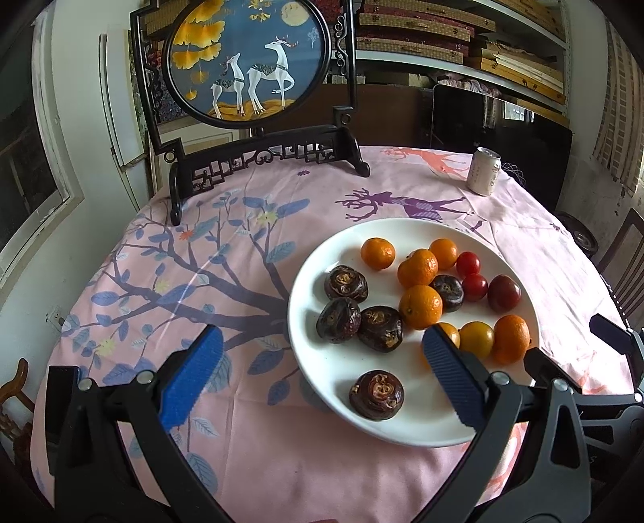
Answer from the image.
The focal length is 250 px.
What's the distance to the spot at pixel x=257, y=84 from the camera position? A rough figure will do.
35 centimeters.

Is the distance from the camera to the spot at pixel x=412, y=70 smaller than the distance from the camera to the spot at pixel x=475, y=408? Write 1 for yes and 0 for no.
0

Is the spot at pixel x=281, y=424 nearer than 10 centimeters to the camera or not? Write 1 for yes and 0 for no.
0

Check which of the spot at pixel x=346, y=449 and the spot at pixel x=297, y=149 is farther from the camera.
The spot at pixel x=297, y=149.

